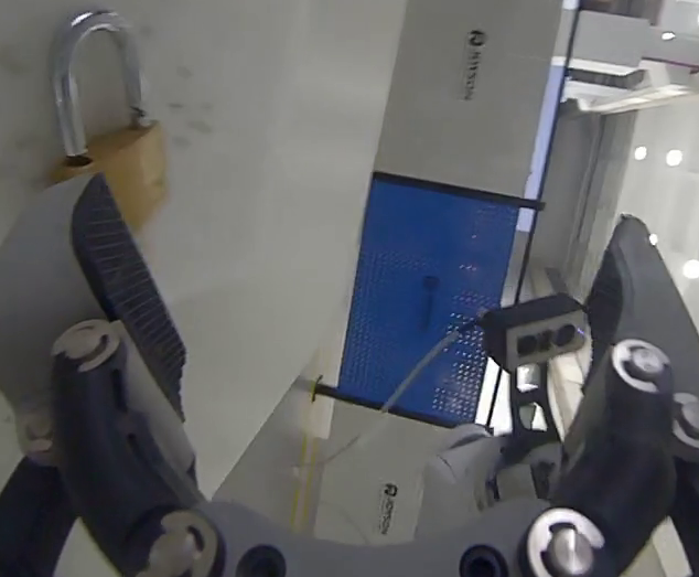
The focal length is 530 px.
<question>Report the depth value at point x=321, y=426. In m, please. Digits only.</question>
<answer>3.7</answer>
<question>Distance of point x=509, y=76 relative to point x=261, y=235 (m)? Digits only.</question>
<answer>2.6</answer>
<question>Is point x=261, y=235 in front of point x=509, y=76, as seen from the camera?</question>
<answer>yes</answer>
